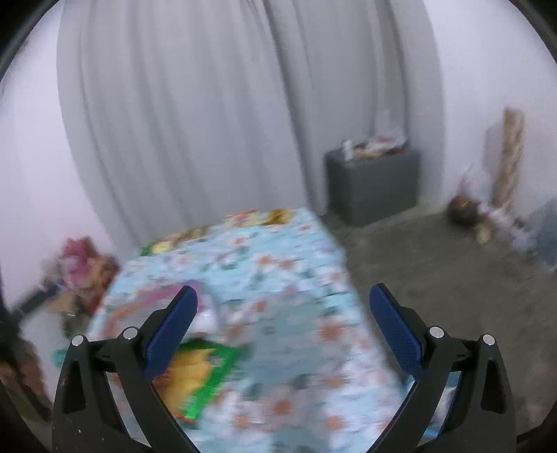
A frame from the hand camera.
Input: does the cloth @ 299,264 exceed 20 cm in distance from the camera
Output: Yes.
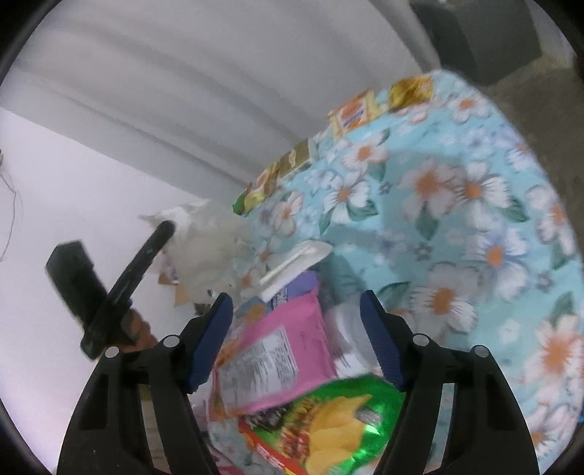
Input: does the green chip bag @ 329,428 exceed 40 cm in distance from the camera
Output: No.
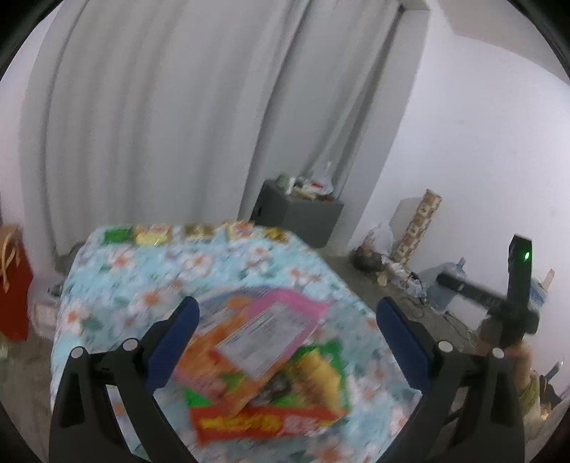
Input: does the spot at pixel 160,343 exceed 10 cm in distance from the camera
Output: No.
